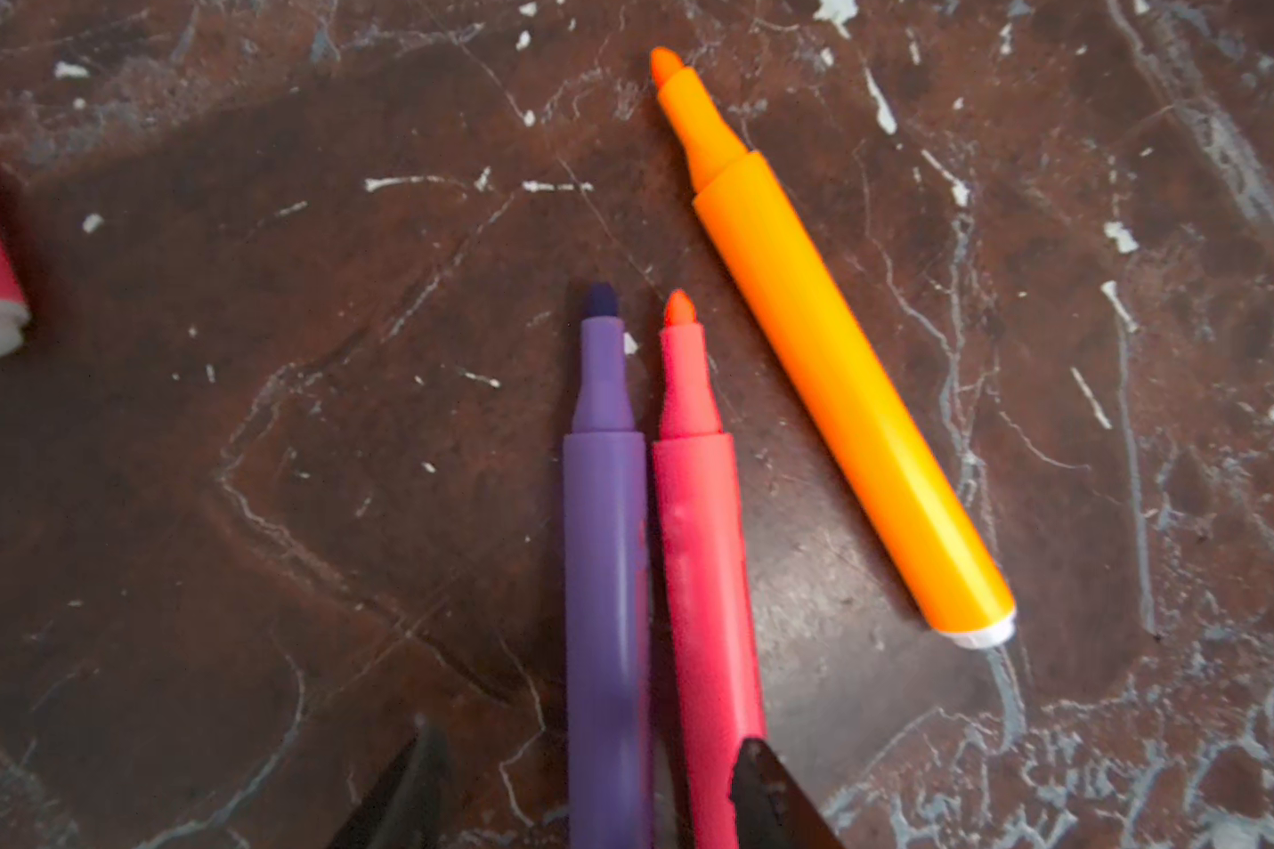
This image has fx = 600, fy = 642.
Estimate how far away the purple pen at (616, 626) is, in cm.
10.7
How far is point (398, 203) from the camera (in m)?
0.11
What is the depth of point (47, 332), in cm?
10.4
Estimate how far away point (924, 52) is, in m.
0.13
